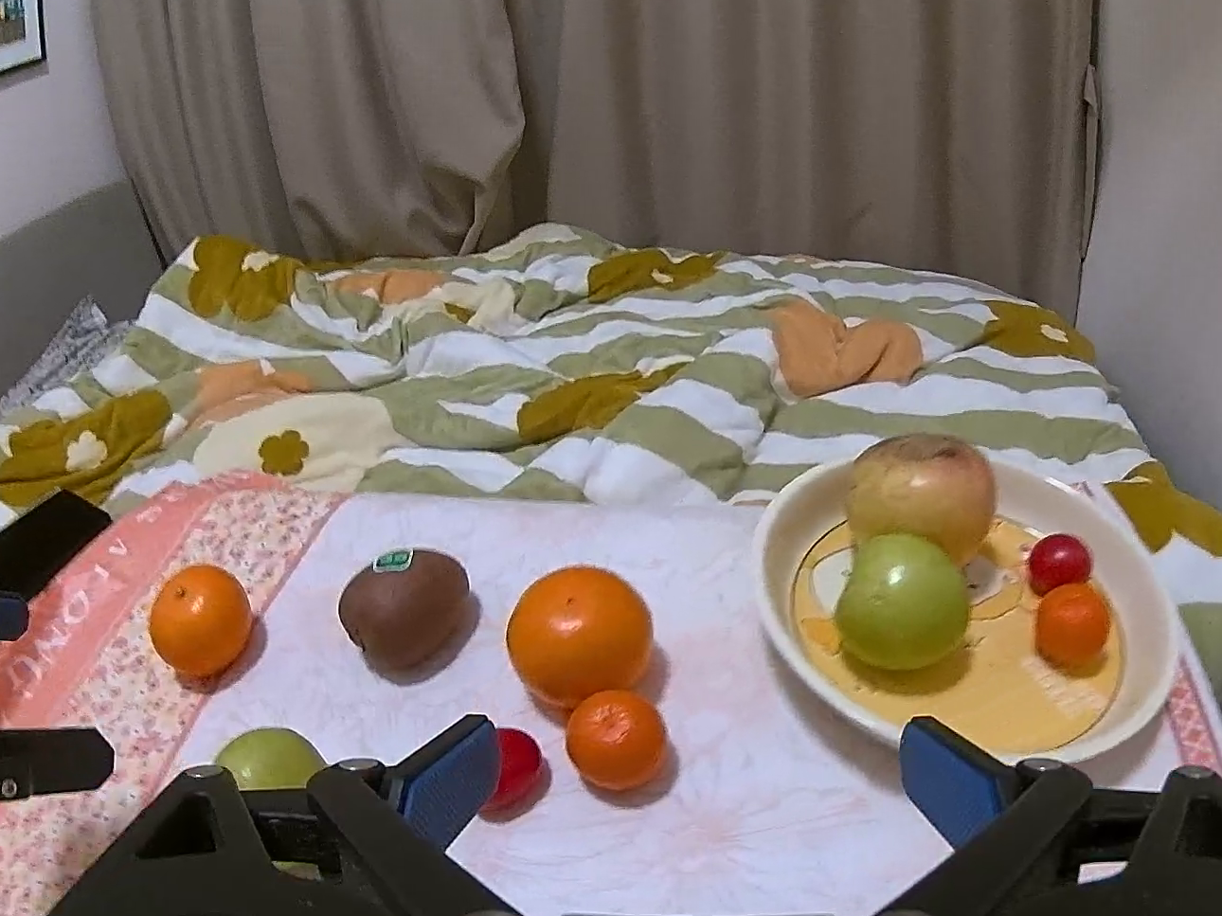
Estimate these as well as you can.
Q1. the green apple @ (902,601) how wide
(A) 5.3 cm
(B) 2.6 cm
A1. (A)

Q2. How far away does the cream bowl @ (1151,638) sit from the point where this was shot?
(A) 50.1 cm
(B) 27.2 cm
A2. (B)

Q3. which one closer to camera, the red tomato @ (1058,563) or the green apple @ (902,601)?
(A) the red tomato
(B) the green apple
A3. (B)

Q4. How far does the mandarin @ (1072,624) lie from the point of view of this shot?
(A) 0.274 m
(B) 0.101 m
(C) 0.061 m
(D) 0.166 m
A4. (A)

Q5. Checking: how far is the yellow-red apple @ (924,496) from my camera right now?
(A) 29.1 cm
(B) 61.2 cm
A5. (A)

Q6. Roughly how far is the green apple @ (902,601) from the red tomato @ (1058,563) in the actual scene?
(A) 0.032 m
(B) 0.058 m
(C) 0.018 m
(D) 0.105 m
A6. (D)

